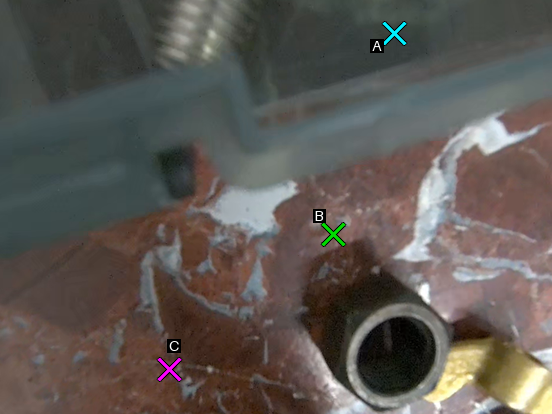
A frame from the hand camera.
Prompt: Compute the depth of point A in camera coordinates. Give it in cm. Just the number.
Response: 8.5

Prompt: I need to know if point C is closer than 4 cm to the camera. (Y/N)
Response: N

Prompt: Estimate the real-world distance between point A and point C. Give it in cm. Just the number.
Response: 8.1

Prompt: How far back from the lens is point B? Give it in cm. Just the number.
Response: 8.9

